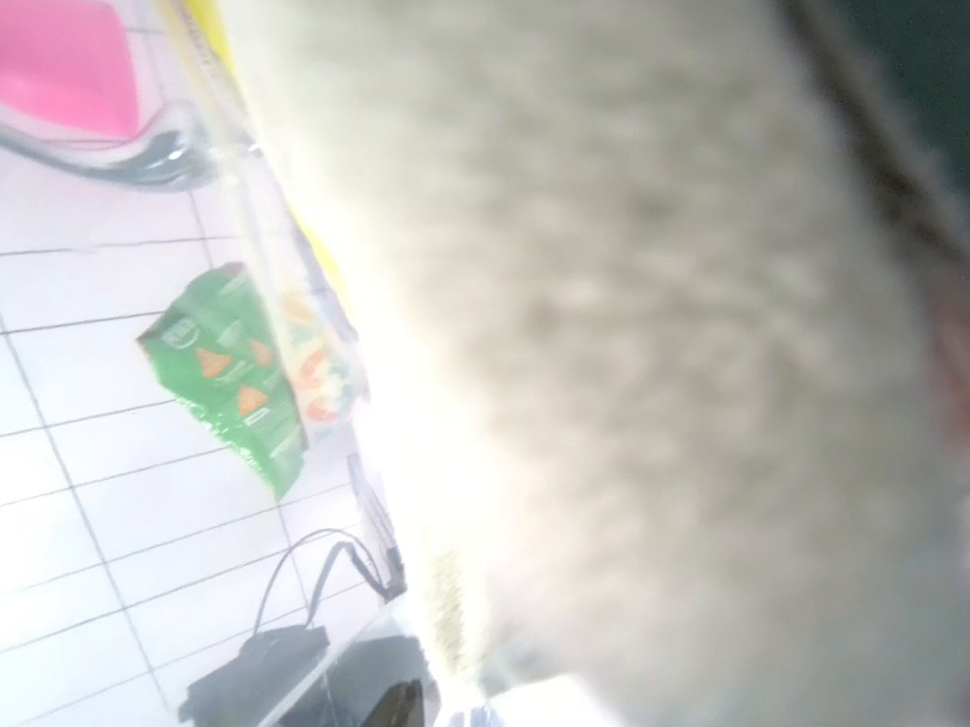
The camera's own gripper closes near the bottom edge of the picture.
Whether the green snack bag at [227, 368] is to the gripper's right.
No

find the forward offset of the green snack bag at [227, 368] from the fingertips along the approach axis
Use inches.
9.2 in

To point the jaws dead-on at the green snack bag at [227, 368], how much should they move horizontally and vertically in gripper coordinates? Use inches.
8.0 in left / 0.9 in down

